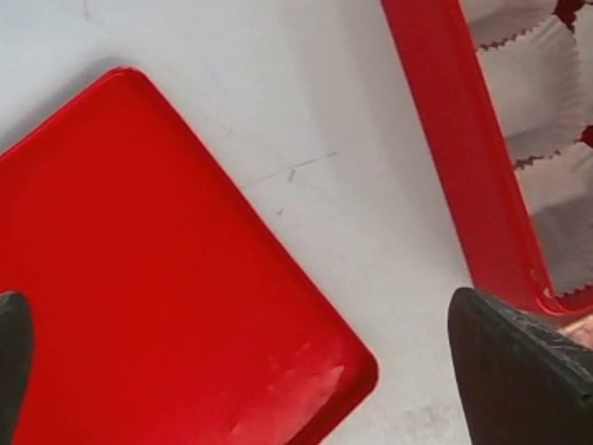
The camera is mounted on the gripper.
Prompt: What's the distance to the spot at pixel column 303, row 158 from the camera position?
A. 14 in
B. 7 in
C. 27 in
D. 52 in
Response: A. 14 in

Prompt: What's the distance to the spot at pixel column 341, row 178 from the camera position?
A. 3 in
B. 14 in
C. 8 in
D. 5 in
Response: B. 14 in

Prompt: What's the distance to the spot at pixel column 296, row 67 from the camera position?
A. 22 in
B. 14 in
C. 9 in
D. 33 in
Response: B. 14 in

Prompt: What's the distance to the spot at pixel column 87, row 286 from the camera position?
A. 9 in
B. 13 in
Response: B. 13 in

Prompt: What's the distance to the spot at pixel column 241, row 121 from the camera position?
A. 22 in
B. 14 in
Response: B. 14 in

Prompt: What's the distance to the spot at pixel column 212, row 306 from the camera position?
A. 61 in
B. 14 in
C. 29 in
D. 6 in
Response: B. 14 in

Prompt: Checking: how far is the spot at pixel column 303, row 158 from the spot at pixel column 296, row 67?
A. 3 in
B. 2 in
Response: B. 2 in

Prompt: Is the gap between the camera and the spot at pixel column 74, row 122 smaller than 6 in?
A. Yes
B. No
Response: B. No

